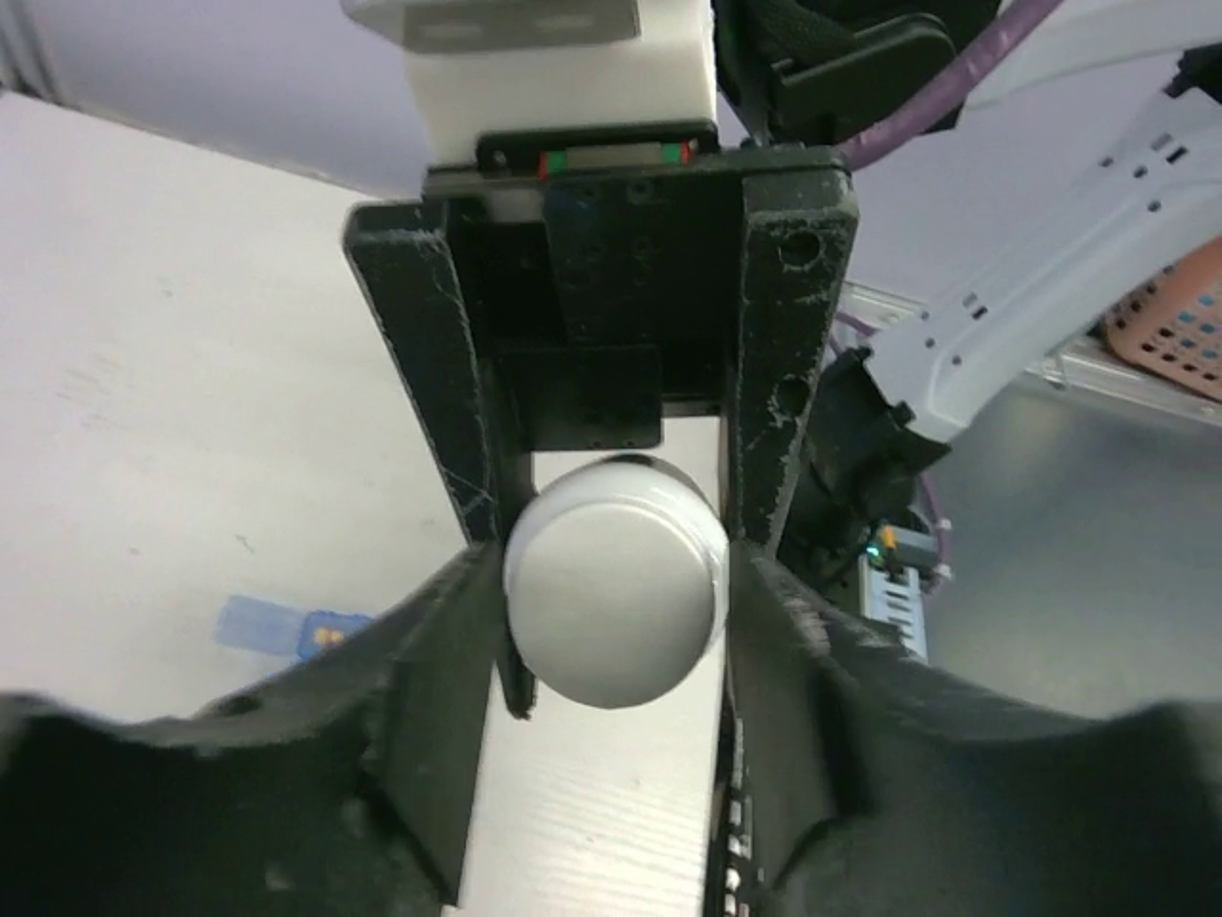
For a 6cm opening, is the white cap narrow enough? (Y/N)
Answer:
Y
